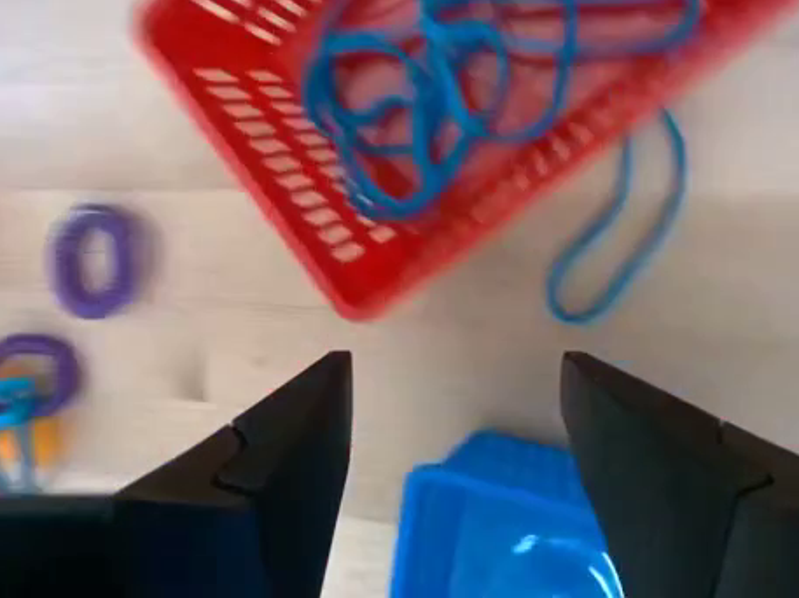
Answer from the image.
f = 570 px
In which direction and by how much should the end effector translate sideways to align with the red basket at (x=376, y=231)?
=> 22 mm to the left
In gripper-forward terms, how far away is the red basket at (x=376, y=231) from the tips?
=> 92 mm
